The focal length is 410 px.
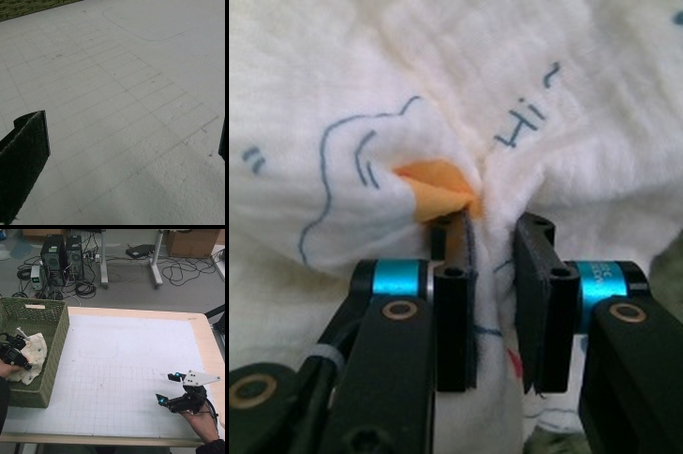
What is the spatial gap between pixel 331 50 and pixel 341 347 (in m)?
0.067

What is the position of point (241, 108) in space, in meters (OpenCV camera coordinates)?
(-0.045, -0.025, 0.085)

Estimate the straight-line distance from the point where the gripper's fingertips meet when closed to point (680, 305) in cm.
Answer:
7.0

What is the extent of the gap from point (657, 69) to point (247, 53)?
9.7cm

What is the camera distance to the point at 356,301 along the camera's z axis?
78 millimetres

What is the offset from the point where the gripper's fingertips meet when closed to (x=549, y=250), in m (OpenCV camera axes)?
(0.012, -0.003, -0.027)

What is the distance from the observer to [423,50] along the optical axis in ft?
0.335

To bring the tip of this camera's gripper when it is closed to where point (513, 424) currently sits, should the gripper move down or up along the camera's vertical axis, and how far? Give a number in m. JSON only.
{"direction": "down", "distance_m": 0.039}

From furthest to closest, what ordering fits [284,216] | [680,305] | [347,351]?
1. [680,305]
2. [284,216]
3. [347,351]

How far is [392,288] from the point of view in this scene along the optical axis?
81 millimetres

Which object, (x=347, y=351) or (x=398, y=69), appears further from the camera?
(x=398, y=69)

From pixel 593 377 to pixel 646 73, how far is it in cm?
7.6

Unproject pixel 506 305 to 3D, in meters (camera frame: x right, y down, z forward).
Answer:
(0.012, 0.019, 0.099)

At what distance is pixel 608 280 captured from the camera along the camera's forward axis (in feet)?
0.263

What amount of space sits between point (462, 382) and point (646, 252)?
6.8cm

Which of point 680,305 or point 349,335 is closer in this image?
point 349,335

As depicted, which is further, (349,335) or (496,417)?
(496,417)

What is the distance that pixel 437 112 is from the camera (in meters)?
0.100

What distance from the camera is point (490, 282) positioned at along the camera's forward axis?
0.099 m

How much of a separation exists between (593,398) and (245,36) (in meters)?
0.101

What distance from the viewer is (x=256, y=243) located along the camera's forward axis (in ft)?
0.309

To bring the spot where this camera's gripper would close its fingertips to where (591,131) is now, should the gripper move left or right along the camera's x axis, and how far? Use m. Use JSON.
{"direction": "right", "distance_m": 0.028}

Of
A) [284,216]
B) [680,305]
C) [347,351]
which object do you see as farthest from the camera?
[680,305]

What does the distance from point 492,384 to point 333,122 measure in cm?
6.8

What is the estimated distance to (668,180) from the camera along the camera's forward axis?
0.103 m

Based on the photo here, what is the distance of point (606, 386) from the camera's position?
0.069m

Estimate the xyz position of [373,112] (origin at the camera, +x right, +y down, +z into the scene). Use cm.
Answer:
(-1.9, -2.6, 9.4)
